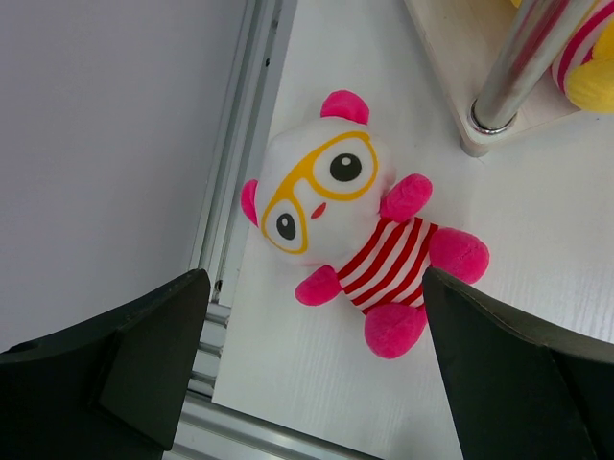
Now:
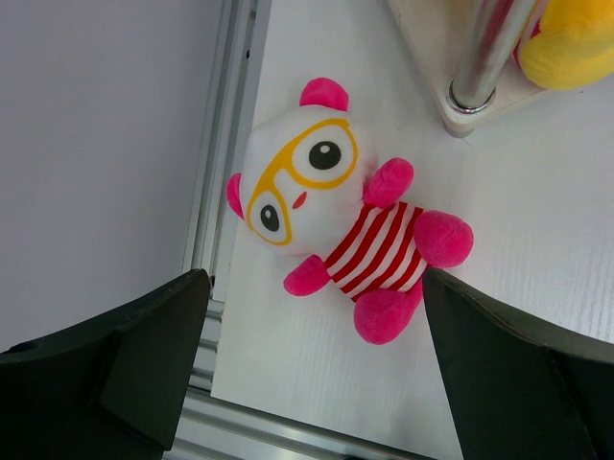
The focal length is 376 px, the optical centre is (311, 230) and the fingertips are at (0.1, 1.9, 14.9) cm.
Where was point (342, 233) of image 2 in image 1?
[357, 245]
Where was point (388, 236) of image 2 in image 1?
[403, 250]
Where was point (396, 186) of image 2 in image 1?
[415, 202]
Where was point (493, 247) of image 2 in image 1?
[504, 267]
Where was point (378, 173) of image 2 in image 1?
[397, 188]
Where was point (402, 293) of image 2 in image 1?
[414, 308]
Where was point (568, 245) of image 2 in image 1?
[579, 269]
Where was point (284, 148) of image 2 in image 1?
[305, 157]
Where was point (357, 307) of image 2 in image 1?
[368, 319]
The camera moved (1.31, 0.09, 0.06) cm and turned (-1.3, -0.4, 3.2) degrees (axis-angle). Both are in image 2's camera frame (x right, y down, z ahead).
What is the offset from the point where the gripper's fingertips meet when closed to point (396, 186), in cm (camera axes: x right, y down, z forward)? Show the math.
Same point in image 1: (415, 202)
Lens distortion: small
Without the rotation = (415, 202) rotated by (1.3, 0.4, -3.2) degrees = (416, 187)
Disparity in x = 416 - 396 = 20 px
Pixels from centre = 416 - 311 = 105 px
Depth = (focal length * move right - pixels from centre * move ahead) / disparity = (376 * 1.31 - 105 * 0.06) / 20 = (492.56 - 6.3) / 20 = 486.26 / 20 = 24.3 cm
Right of the camera = (x - centre x) * depth / focal length = (396 - 311) * 24.3 / 376 = 5.5 cm
Down from the camera = (y - centre y) * depth / focal length = (186 - 230) * 24.3 / 376 = -2.8 cm
Offset = (right, down, depth) - fingertips = (5.5, -2.8, 24.3) - (0.1, 1.9, 14.9) = (5.4, -4.7, 9.4) cm
Would closing now pinch that exact spot? no
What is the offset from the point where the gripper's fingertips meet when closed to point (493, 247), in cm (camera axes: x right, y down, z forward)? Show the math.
Same point in image 1: (504, 267)
Lens distortion: small
Without the rotation = (504, 267) rotated by (1.3, 0.4, -3.2) degrees = (509, 248)
Disparity in x = 509 - 493 = 16 px
Pixels from centre = 509 - 311 = 198 px
Depth = (focal length * move right - pixels from centre * move ahead) / disparity = (376 * 1.31 - 198 * 0.06) / 16 = (492.56 - 11.88) / 16 = 480.68 / 16 = 30.0 cm
Right of the camera = (x - centre x) * depth / focal length = (493 - 311) * 30.0 / 376 = 14.5 cm
Down from the camera = (y - centre y) * depth / focal length = (247 - 230) * 30.0 / 376 = 1.4 cm
Offset = (right, down, depth) - fingertips = (14.5, 1.4, 30.0) - (0.1, 1.9, 14.9) = (14.4, -0.5, 15.1) cm
Would closing now pinch that exact spot? no
